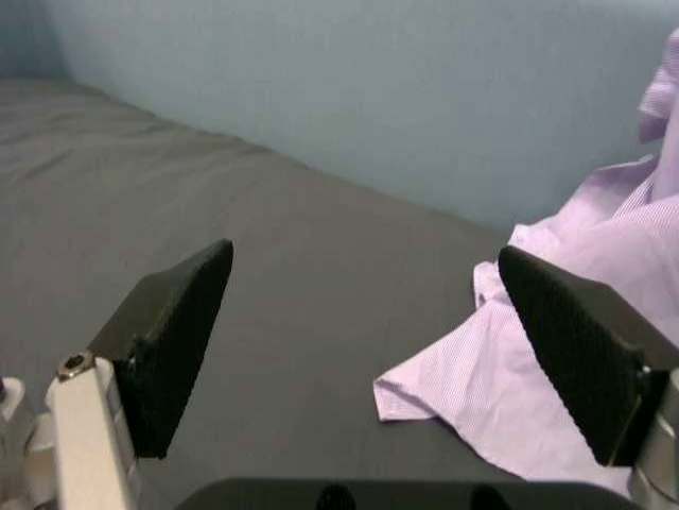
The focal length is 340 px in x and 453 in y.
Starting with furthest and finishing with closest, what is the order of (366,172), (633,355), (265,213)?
(366,172), (265,213), (633,355)

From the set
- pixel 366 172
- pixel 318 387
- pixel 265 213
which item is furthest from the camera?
pixel 366 172

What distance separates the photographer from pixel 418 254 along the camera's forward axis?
0.545m

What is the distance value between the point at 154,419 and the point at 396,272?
0.435 meters

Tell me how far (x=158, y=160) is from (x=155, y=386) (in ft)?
2.094

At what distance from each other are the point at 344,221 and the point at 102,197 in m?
0.372

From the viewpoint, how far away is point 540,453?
311 mm

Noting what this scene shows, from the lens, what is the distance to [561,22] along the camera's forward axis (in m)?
0.576

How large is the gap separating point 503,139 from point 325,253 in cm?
41.0

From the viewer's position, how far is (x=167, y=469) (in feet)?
0.880

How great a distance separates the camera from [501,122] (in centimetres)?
65.2

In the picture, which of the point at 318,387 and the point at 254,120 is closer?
the point at 318,387

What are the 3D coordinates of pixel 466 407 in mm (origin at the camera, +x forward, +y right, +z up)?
(331, 125, -109)

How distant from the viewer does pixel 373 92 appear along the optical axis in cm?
70.0

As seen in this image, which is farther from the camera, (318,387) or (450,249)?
(450,249)

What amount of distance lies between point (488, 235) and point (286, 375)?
1.557 feet

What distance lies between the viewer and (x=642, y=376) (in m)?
0.073

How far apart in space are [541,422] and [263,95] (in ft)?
2.273

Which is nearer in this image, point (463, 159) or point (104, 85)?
point (463, 159)

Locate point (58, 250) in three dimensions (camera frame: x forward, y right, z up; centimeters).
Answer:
(41.9, -34.2, 0.6)

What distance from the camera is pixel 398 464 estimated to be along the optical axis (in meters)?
0.295

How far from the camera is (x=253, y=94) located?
77.7cm

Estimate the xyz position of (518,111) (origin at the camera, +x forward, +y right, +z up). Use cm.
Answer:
(63.8, 34.0, 20.5)
